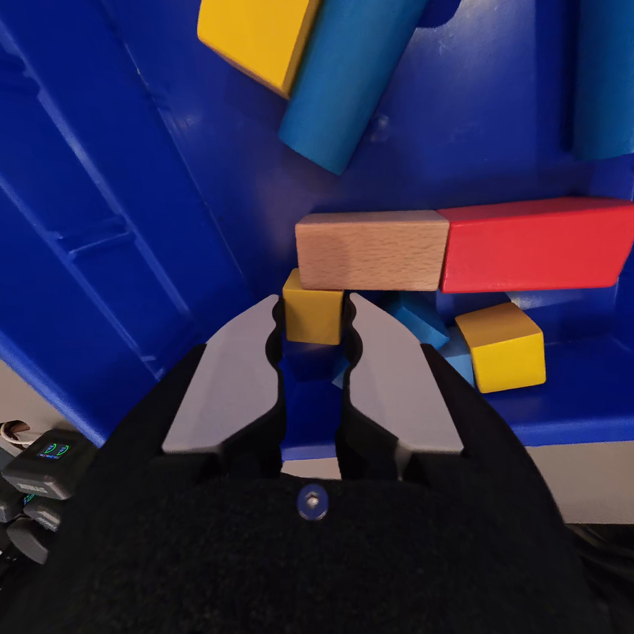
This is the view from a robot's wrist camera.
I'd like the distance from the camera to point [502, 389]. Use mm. Around 133 millimeters.
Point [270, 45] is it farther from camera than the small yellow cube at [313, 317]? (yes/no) no
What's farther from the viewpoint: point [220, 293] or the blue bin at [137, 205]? The more distant is point [220, 293].
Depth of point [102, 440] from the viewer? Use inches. Maybe 3.2 inches.
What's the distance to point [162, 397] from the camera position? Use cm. Point [162, 397] sits about 7.4 centimeters away.
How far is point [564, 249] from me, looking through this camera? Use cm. Maybe 9.7 centimeters.
